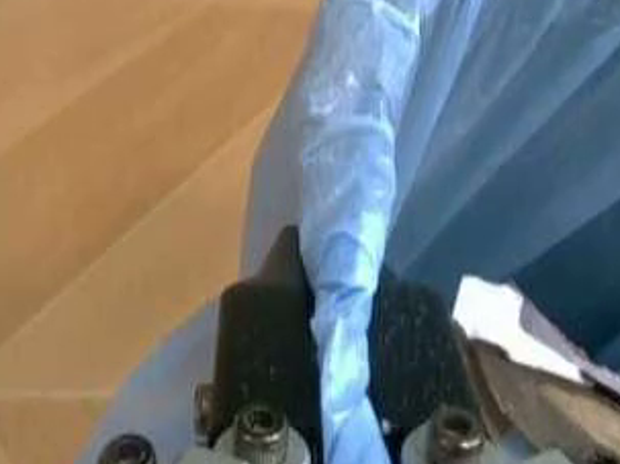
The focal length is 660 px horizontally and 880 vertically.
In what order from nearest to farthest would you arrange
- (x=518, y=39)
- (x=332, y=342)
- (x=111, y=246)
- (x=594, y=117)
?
(x=332, y=342)
(x=518, y=39)
(x=594, y=117)
(x=111, y=246)

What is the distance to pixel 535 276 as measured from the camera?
0.773 ft

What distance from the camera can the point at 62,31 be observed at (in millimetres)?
713

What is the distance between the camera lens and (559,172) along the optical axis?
0.21m

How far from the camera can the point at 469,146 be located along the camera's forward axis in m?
0.20

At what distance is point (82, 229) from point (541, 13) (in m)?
0.49

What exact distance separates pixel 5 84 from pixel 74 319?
0.23 metres

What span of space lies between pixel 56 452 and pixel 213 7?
1.471ft

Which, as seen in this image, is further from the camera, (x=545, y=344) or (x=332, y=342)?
(x=545, y=344)

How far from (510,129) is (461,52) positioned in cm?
4.4

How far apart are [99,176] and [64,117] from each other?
0.07 m

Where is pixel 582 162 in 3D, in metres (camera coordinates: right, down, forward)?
(0.084, -0.016, 0.211)

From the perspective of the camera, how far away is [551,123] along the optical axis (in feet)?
0.66

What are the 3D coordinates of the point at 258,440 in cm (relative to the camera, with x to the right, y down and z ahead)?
(-0.7, 2.1, 8.8)

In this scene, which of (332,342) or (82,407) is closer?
(332,342)

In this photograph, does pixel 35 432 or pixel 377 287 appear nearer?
pixel 377 287

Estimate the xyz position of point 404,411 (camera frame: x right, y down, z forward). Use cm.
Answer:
(1.4, 2.0, 9.9)

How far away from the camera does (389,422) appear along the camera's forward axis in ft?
0.32

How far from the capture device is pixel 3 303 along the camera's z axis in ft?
1.74

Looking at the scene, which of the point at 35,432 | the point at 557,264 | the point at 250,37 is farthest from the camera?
the point at 250,37

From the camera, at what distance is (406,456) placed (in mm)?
93

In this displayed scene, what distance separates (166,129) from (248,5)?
0.19 m

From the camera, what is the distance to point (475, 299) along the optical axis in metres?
0.22
